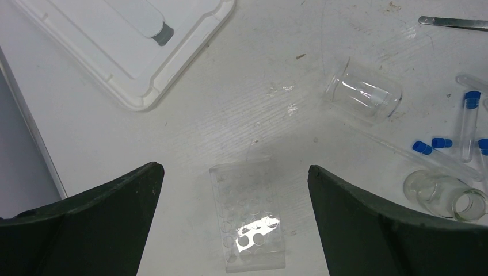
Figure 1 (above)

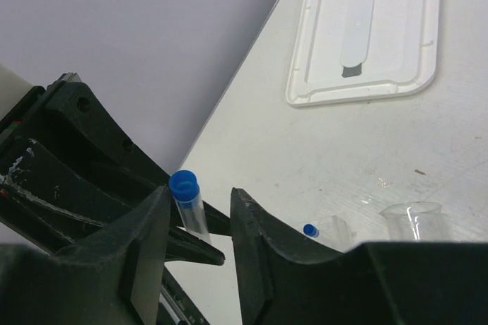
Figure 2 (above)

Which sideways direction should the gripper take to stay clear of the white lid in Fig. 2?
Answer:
left
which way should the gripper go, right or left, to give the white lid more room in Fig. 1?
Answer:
right
